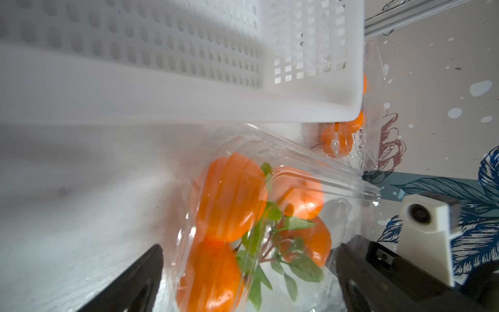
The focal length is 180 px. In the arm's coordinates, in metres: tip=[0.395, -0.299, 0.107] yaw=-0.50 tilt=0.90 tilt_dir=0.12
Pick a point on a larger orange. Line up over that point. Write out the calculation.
Larger orange: at (232, 202)
Going straight down, the gripper lands at: (202, 226)
Gap right in the image ~ 0.017 m
Gap up in the image ~ 0.016 m
Image right, in the arm's axes = (cos(yaw), sin(yaw)) = (cos(-0.50), sin(-0.50)) = (0.878, -0.479)
Image up, in the arm's axes = (-sin(yaw), cos(yaw)) = (0.479, 0.878)
Move = gap right * image right + gap up * image up = 0.017 * (0.878, -0.479) + 0.016 * (0.479, 0.878) = (0.023, 0.006) m
New position = tip + move = (0.395, -0.299) + (0.023, 0.006) = (0.418, -0.293) m
Length of the move = sqrt(0.023**2 + 0.006**2) = 0.024 m
Lined up already (within 0.02 m)? 0.024 >= 0.02, so no
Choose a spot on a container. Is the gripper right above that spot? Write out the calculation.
Container: at (80, 46)
Going straight down, the gripper lands at: (202, 226)
Gap right in the image ~ -0.064 m
Gap up in the image ~ 0.114 m
Image right, in the arm's axes = (cos(yaw), sin(yaw)) = (cos(-0.50), sin(-0.50)) = (0.878, -0.479)
Image up, in the arm's axes = (-sin(yaw), cos(yaw)) = (0.479, 0.878)
Move = gap right * image right + gap up * image up = -0.064 * (0.878, -0.479) + 0.114 * (0.479, 0.878) = (-0.002, 0.131) m
New position = tip + move = (0.395, -0.299) + (-0.002, 0.131) = (0.393, -0.168) m
Length of the move = sqrt((-0.002)**2 + 0.131**2) = 0.131 m
Lined up (within 0.02 m)? 0.131 >= 0.02, so no
